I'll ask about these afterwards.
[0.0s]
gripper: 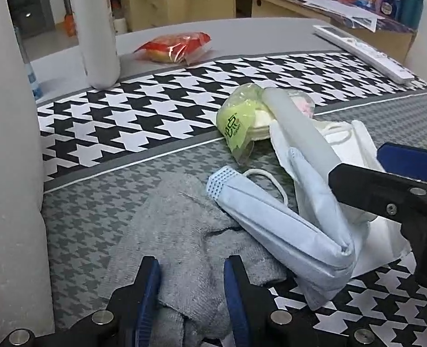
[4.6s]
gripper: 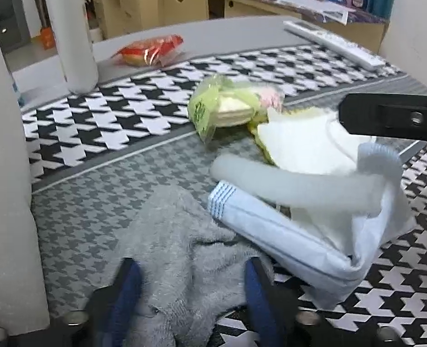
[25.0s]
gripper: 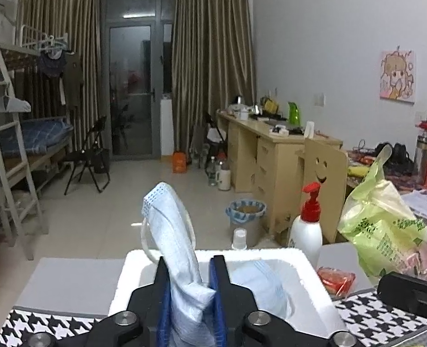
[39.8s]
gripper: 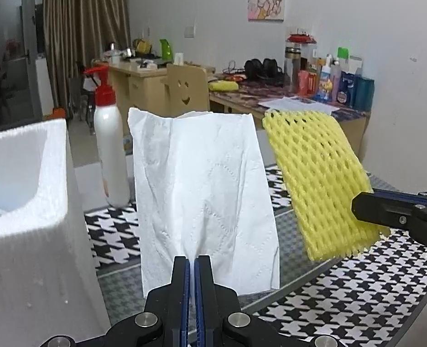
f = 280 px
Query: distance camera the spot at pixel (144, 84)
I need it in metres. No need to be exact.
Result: 1.74
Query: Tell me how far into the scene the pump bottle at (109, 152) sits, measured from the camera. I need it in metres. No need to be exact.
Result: 0.35
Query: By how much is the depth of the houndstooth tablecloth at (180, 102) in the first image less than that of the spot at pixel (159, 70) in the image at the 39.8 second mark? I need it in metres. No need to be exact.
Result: 1.50
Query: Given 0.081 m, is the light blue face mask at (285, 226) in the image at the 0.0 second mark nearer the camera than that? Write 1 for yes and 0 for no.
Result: 0
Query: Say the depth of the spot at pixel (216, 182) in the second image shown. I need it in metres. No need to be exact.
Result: 0.18
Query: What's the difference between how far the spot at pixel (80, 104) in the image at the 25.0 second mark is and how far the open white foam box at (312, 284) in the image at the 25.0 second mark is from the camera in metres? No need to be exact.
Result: 3.08
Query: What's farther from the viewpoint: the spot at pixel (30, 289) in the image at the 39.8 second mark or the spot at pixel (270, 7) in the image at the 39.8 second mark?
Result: spot at pixel (270, 7) in the image at the 39.8 second mark
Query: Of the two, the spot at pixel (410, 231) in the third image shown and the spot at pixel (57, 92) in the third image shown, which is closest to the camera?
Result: spot at pixel (410, 231) in the third image shown
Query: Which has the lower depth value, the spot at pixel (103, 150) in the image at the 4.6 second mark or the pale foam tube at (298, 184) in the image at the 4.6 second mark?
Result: pale foam tube at (298, 184) in the image at the 4.6 second mark
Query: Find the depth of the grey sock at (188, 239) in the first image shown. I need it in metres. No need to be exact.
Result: 0.12
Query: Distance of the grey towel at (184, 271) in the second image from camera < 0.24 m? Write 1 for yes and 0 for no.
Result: 1
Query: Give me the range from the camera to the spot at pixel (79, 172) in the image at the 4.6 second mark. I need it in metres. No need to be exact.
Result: 0.18
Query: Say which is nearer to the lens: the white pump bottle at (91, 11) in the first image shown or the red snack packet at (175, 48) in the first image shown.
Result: white pump bottle
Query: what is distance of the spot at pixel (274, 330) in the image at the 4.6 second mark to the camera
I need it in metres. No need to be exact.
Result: 0.07
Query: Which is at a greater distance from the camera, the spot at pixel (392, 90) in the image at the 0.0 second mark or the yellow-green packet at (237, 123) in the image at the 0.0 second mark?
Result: spot at pixel (392, 90) in the image at the 0.0 second mark
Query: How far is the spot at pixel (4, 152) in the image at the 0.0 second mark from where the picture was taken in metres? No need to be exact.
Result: 0.10
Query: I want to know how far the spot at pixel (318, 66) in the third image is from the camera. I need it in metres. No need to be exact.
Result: 2.15
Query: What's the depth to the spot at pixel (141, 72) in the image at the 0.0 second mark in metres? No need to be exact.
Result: 0.28
